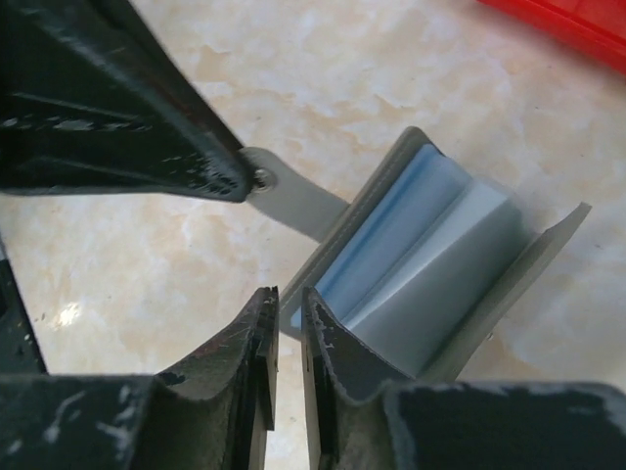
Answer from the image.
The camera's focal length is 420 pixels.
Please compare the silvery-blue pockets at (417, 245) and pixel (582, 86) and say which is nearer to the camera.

the silvery-blue pockets at (417, 245)

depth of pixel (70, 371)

about 301 millimetres

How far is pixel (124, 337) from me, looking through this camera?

about 288 millimetres

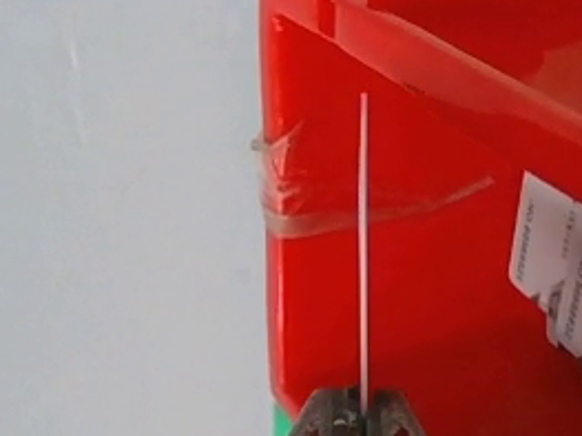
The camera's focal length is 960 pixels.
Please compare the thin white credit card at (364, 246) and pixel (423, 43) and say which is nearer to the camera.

pixel (423, 43)

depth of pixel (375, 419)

about 123 millimetres

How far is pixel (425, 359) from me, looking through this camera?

about 259 millimetres

